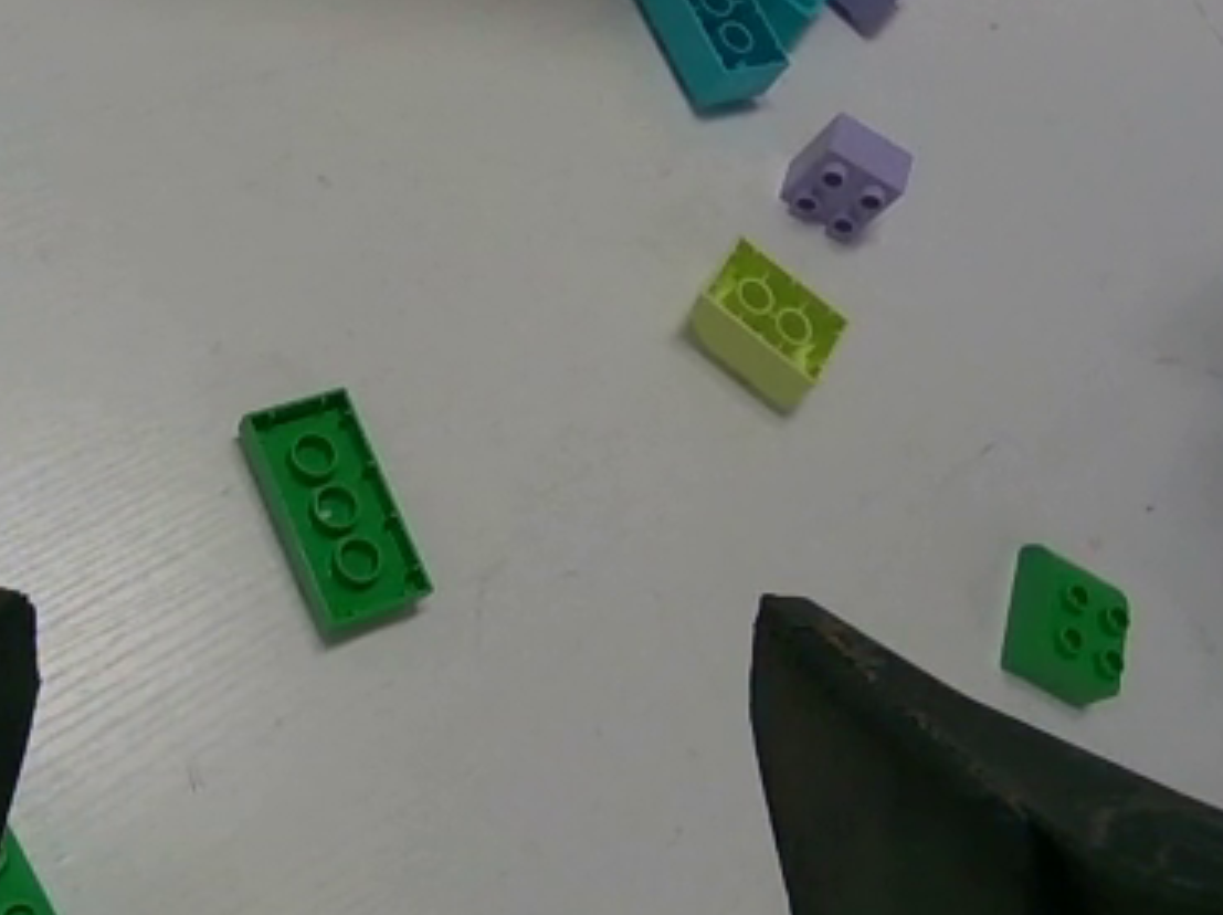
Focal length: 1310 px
width across the lilac brick at 850,174	3.5 cm
the lilac brick at 850,174 camera range	45.1 cm
